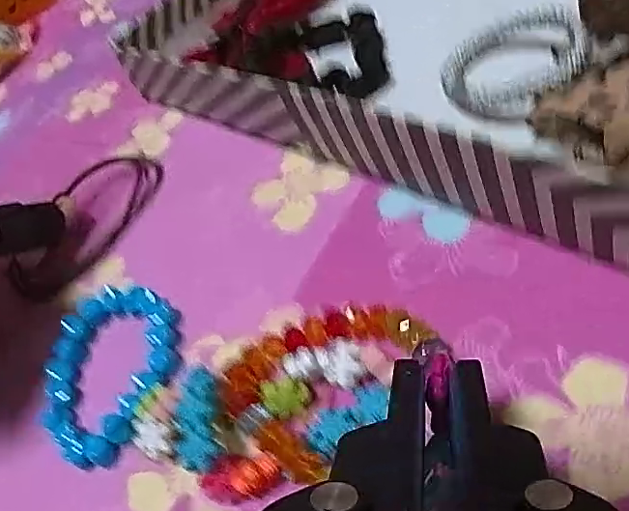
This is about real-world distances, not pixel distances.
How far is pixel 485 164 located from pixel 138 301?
0.13 meters

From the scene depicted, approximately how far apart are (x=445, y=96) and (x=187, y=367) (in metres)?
0.14

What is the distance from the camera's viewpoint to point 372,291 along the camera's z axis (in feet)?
0.59

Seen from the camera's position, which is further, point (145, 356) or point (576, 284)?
point (145, 356)

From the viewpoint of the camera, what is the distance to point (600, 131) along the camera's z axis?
0.495ft

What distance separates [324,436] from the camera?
145 mm

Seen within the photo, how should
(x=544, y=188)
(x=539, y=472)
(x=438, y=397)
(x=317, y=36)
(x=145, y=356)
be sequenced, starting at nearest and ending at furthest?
(x=539, y=472) → (x=438, y=397) → (x=544, y=188) → (x=145, y=356) → (x=317, y=36)

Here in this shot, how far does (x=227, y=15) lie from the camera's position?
1.066ft

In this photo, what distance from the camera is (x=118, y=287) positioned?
0.23 metres

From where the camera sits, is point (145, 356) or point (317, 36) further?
point (317, 36)

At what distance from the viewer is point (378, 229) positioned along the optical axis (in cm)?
19.4

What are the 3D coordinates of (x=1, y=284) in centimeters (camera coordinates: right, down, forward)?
(-15.4, 1.5, 26.3)

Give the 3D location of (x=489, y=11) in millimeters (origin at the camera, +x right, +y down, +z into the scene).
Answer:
(78, -113, 250)

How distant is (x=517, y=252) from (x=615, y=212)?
4.0 centimetres

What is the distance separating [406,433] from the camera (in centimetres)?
9.8

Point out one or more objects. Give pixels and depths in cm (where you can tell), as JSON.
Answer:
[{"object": "silver hair tie", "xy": [495, 70]}, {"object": "striped box", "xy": [495, 190], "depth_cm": 16.1}, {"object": "blue bead bracelet", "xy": [113, 379]}]

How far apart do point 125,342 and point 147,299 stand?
18 mm

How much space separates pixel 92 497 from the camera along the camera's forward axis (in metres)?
0.17
